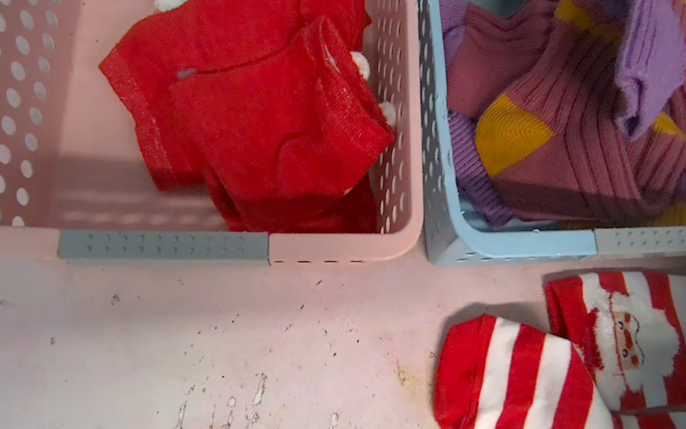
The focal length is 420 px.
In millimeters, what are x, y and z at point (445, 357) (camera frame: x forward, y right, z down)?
(236, 61, 80)

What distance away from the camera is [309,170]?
0.744ft

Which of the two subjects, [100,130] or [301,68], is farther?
[100,130]

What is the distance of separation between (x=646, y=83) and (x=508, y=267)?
0.396 ft

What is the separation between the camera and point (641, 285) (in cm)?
25.2

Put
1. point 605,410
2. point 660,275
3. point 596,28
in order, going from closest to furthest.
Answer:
point 605,410 → point 596,28 → point 660,275

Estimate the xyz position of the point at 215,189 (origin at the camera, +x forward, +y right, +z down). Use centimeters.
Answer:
(23.0, -6.7, -1.1)

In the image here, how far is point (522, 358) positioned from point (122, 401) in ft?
0.732

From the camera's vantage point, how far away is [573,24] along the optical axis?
23.5 centimetres

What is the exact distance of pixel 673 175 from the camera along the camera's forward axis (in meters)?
0.231

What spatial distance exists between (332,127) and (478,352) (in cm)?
14.4

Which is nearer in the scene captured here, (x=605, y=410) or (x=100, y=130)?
(x=605, y=410)

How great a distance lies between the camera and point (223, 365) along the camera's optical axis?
0.236 meters

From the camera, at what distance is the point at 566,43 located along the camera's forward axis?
241 mm

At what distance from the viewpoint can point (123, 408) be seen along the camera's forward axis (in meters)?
0.228

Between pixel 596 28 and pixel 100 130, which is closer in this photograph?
pixel 596 28

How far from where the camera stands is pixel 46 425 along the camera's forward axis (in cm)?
22.5

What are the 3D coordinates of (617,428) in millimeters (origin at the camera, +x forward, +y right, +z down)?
(206, 150, 109)

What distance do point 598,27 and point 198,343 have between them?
11.02 inches

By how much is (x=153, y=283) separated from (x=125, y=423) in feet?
0.234

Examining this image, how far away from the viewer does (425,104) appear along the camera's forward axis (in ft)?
0.710

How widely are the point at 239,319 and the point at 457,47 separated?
0.214m

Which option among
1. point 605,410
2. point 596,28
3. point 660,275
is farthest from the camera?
point 660,275
